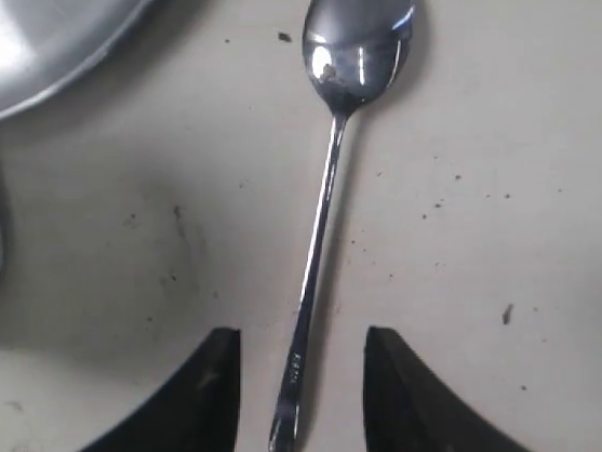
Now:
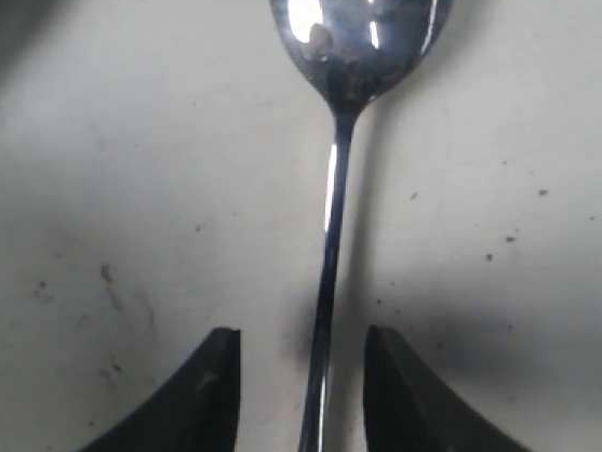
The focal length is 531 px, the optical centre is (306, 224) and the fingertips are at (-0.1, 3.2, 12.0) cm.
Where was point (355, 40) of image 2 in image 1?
[349, 73]
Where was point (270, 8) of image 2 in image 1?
[302, 56]
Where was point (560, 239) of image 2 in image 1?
[468, 208]
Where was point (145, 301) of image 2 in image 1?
[201, 231]
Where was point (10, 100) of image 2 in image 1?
[140, 97]
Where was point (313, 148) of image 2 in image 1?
[318, 140]
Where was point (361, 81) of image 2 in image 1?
[351, 98]
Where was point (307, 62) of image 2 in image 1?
[320, 85]
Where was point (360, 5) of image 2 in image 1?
[354, 55]
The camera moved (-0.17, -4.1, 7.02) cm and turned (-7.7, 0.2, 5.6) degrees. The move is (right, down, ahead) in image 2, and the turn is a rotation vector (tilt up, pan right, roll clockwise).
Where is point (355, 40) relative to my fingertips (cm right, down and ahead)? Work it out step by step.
Match in image 1: (349, 73)
Lens distortion: small
Corrected for the turn = (349, 73) rotated by (7.7, -0.2, -5.6) degrees = (330, -11)
Disparity in y = -11 − 40 = -51 px
Pixels from centre = -11 − 224 = -235 px
Depth = (focal length × move down − pixels from centre × move ahead) ÷ disparity = (531 × (-4.1) − (-235) × 7.02) ÷ (-51) = (-2177.1 − (-1649.7)) ÷ (-51) = -527.4 ÷ (-51) = 10.3 cm
Right of the camera = (x − centre x) × depth ÷ focal length = (355 − 306) × 10.3 ÷ 531 = 1.0 cm
Down from the camera = (y − centre y) × depth ÷ focal length = (40 − 224) × 10.3 ÷ 531 = -3.6 cm
From the fingertips = (right, down, depth) − fingertips = (1.0, -3.6, 10.3) − (-0.1, 3.2, 12.0) = (1.1, -6.8, -1.7) cm
Between the fingers? no
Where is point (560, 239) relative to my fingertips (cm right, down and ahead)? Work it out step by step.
Match in image 1: (468, 208)
Lens distortion: small
Corrected for the turn = (468, 208) rotated by (7.7, -0.2, -5.6) degrees = (463, 120)
Disparity in y = 120 − 239 = -119 px
Pixels from centre = 120 − 224 = -104 px
Depth = (focal length × move down − pixels from centre × move ahead) ÷ disparity = (531 × (-4.1) − (-104) × 7.02) ÷ (-119) = (-2177.1 − (-730.08)) ÷ (-119) = -1447.02 ÷ (-119) = 12.2 cm
Right of the camera = (x − centre x) × depth ÷ focal length = (560 − 306) × 12.2 ÷ 531 = 5.8 cm
Down from the camera = (y − centre y) × depth ÷ focal length = (239 − 224) × 12.2 ÷ 531 = 0.3 cm
From the fingertips = (right, down, depth) − fingertips = (5.8, 0.3, 12.2) − (-0.1, 3.2, 12.0) = (5.9, -2.9, 0.2) cm
Between the fingers? no
